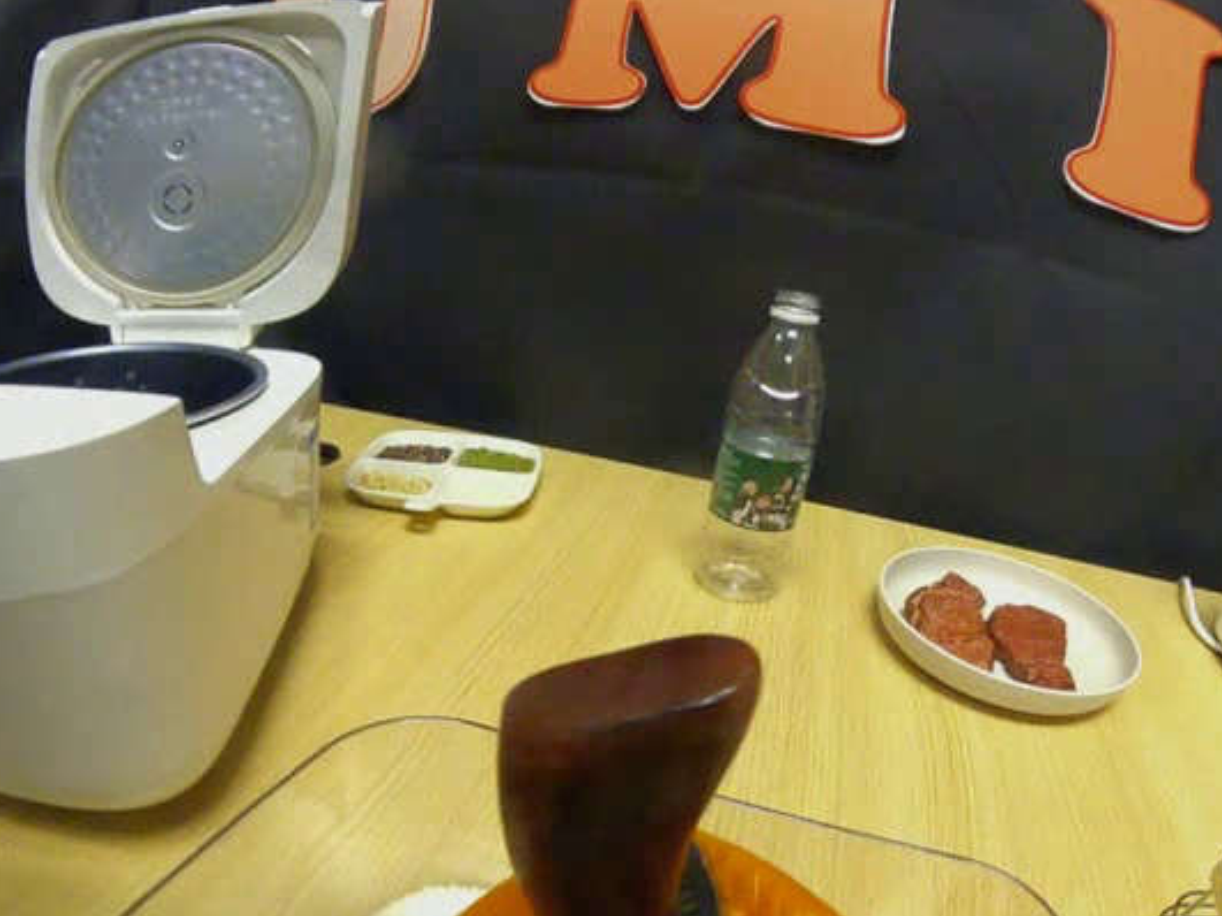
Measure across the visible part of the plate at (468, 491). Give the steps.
True size ≈ 16.5 cm
Opposite edges: (349, 465), (540, 480)
Size in pixels = sqrt((540 - 349)^2 + (480 - 465)^2) = 192 px
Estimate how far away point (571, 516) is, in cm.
57.7
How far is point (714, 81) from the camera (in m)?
0.544
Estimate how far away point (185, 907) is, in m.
0.200
